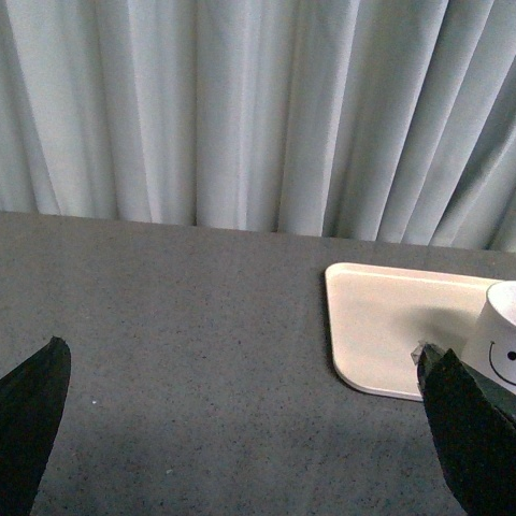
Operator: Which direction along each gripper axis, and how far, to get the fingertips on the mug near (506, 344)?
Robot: right by 251 mm, down by 170 mm and forward by 201 mm
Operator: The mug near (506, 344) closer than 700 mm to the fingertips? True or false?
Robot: true
